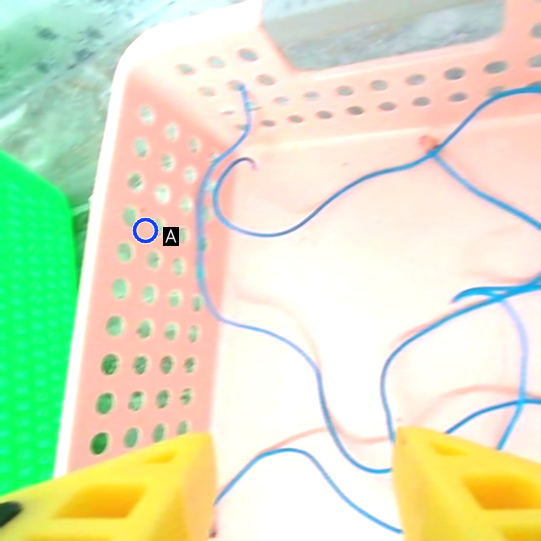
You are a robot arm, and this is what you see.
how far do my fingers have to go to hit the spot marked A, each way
left: 6.5 cm, up: 0.7 cm and forward: 11.5 cm
